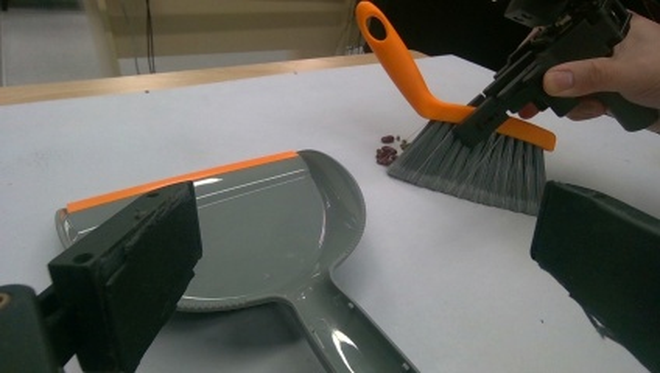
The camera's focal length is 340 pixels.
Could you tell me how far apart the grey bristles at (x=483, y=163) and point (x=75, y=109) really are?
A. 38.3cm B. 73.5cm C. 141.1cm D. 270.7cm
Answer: A
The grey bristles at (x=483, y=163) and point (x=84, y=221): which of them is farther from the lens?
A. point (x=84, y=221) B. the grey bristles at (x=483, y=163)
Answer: B
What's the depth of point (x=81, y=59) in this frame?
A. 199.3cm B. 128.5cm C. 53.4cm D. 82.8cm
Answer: A
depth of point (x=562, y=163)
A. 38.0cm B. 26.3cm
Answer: A
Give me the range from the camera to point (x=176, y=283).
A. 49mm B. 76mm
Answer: B
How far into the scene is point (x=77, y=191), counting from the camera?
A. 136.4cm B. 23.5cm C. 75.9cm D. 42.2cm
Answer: B
